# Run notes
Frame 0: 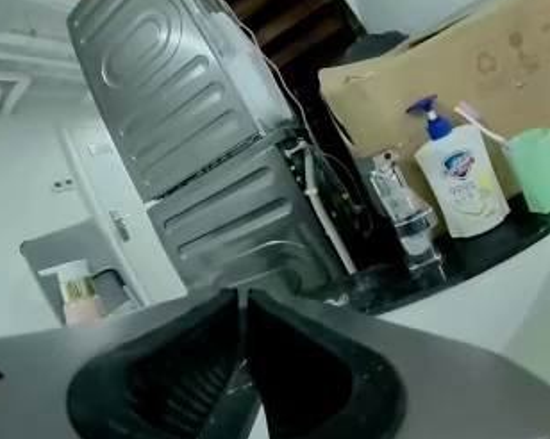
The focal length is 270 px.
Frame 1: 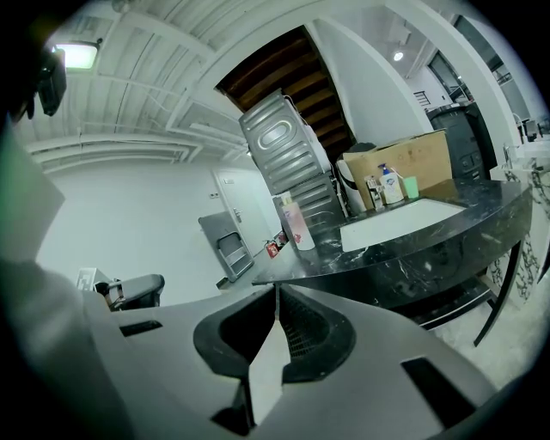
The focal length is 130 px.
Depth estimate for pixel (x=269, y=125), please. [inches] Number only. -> 36.9
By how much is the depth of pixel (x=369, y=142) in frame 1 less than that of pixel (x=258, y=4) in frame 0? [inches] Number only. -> 10.7
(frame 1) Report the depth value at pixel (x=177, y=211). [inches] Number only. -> 65.5
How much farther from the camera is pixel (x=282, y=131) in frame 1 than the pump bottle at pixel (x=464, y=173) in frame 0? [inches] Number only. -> 23.4
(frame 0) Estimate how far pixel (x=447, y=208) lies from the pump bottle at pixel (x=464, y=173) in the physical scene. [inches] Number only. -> 2.1
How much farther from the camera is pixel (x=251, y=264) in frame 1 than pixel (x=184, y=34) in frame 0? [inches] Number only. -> 67.3
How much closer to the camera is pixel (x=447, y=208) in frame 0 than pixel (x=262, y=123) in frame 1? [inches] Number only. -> 23.6
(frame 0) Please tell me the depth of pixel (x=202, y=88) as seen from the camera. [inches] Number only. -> 26.1
